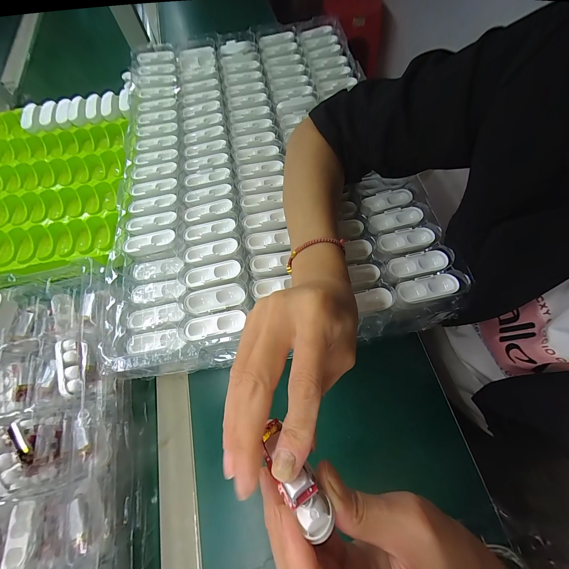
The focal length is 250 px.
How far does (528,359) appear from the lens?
0.748 feet

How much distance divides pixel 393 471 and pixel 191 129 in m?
0.544

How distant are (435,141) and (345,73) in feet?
0.989

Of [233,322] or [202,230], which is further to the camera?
[202,230]

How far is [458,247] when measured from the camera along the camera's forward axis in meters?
0.257

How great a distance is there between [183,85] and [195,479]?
601 mm

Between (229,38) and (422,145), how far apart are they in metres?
0.468

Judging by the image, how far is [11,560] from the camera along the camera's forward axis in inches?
8.54

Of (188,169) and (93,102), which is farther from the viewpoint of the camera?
(93,102)

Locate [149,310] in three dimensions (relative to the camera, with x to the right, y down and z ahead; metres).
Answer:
(-0.161, 0.031, 0.291)

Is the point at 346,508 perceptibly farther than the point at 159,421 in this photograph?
No

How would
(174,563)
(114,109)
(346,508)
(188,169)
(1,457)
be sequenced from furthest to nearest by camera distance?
1. (114,109)
2. (188,169)
3. (174,563)
4. (1,457)
5. (346,508)

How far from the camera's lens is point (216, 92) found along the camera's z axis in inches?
16.22

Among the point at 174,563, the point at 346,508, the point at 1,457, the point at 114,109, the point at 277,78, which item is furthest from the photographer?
the point at 114,109

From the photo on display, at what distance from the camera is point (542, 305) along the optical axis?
8.48 inches

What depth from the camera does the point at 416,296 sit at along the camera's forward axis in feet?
0.866

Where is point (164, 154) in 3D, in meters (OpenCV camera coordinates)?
(-0.183, -0.198, 0.373)

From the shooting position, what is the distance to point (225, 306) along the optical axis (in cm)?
27.1

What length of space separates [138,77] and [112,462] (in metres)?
0.594

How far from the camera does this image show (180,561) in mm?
247

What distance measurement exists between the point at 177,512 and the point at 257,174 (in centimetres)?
41.3

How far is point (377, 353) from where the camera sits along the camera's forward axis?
0.294 m

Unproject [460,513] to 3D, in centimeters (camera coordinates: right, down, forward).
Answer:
(17.7, 23.1, 24.6)
